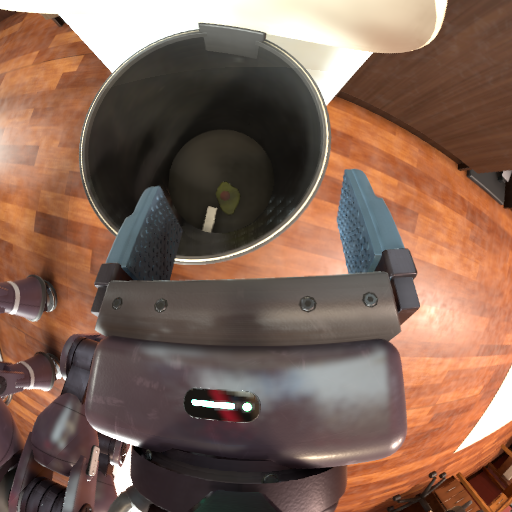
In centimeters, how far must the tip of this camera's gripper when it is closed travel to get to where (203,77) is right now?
26.3

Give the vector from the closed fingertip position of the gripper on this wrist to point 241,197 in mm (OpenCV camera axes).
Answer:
(-30, -97, 382)

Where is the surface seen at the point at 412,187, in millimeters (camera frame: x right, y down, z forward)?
(441, -193, 562)

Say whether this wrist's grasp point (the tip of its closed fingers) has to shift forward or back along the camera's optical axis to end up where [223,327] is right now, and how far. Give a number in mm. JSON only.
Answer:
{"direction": "back", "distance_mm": 66}

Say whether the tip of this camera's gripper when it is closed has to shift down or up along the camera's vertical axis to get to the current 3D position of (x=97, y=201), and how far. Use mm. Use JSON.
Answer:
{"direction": "up", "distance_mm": 22}

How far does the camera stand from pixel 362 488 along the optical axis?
0.822m

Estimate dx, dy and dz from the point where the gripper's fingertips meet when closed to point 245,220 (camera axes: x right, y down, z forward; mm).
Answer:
(-21, -47, 391)

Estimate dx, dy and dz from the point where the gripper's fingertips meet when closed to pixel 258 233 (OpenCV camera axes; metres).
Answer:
(0.004, 0.006, 0.126)

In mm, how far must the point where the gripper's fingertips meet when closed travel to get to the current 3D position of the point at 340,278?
76

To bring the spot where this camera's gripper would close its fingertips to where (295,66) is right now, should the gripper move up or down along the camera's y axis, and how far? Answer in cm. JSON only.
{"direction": "up", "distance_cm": 15.5}

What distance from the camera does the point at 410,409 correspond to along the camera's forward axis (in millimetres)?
711

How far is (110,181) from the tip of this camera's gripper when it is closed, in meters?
0.206

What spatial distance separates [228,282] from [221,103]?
39.1cm

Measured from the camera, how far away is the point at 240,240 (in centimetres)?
27.3

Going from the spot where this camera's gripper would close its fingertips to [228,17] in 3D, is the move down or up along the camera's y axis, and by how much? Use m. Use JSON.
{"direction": "up", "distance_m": 0.165}

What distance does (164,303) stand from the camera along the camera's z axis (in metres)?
0.068

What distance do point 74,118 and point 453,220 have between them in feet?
3.879

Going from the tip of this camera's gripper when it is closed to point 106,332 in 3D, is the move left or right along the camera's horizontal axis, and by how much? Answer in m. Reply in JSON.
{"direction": "left", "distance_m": 0.047}

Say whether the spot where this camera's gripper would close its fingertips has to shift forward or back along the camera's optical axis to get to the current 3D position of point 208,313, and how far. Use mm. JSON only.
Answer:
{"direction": "back", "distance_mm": 63}

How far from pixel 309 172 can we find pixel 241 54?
159 mm
